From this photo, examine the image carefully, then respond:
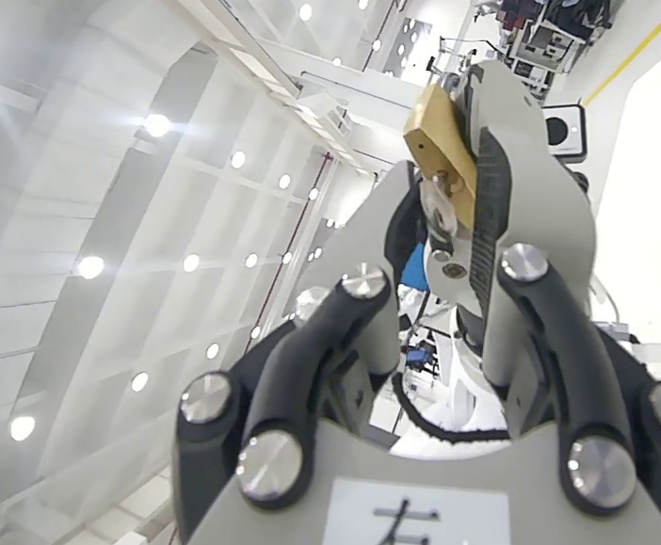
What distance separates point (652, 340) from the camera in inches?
15.17

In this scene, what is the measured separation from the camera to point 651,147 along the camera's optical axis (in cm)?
45.9

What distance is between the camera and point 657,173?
1.413ft

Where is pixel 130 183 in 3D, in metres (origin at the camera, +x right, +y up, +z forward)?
(-1.871, 0.847, 4.421)

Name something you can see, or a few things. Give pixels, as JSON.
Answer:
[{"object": "lock", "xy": [437, 136]}]

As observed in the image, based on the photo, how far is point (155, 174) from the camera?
4477 mm

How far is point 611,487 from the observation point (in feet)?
0.209

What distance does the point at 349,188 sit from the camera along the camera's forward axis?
6.975 m

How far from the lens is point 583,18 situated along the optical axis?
3.652 m

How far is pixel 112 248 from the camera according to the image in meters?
4.520
